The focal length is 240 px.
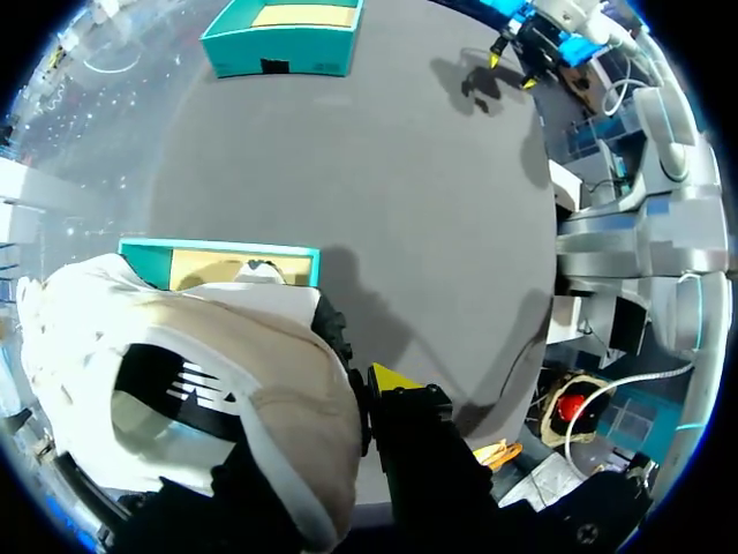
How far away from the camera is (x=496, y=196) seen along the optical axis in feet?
1.533

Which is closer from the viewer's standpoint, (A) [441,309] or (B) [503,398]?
(A) [441,309]

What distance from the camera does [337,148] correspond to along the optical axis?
405 millimetres

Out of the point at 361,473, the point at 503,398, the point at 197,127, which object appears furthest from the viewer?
the point at 503,398

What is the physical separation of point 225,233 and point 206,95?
34.2 centimetres

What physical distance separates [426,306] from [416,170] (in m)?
0.261

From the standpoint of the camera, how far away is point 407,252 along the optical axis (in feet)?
1.423

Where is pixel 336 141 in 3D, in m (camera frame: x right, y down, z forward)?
(-0.042, -0.247, 0.404)

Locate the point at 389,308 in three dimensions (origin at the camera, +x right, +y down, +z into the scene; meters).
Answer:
(0.054, 0.061, 0.431)

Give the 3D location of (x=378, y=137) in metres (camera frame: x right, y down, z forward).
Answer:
(0.038, -0.263, 0.418)

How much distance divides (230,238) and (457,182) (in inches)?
17.65

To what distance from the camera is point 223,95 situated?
0.356 m

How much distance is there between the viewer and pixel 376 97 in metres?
0.414

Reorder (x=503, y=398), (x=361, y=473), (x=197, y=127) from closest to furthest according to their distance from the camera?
(x=197, y=127)
(x=361, y=473)
(x=503, y=398)

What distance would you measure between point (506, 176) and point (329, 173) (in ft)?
1.366

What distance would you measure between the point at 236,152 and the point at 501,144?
59.7cm

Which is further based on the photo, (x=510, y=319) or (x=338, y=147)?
(x=510, y=319)

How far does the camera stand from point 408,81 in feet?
1.393

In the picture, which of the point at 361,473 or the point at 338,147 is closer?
the point at 338,147

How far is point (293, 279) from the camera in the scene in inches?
15.30

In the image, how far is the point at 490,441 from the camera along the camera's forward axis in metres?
0.494

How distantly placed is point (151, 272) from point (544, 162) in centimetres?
96.4

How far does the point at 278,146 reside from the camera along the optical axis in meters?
0.386
